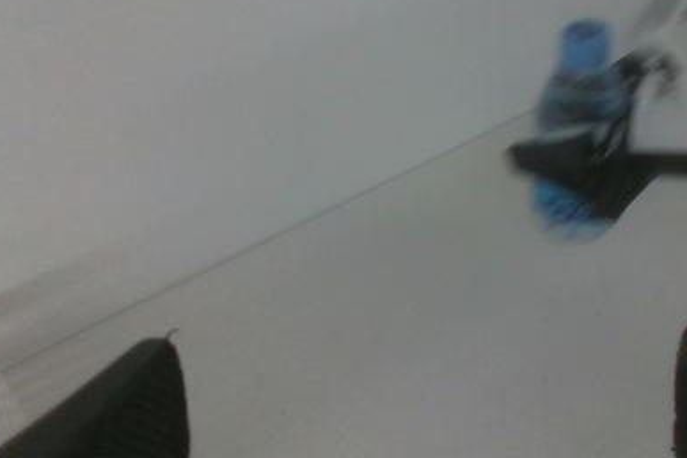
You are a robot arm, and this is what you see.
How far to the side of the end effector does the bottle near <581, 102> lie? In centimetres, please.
right: 10.6 centimetres
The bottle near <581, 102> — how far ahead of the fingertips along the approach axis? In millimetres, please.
~383 millimetres
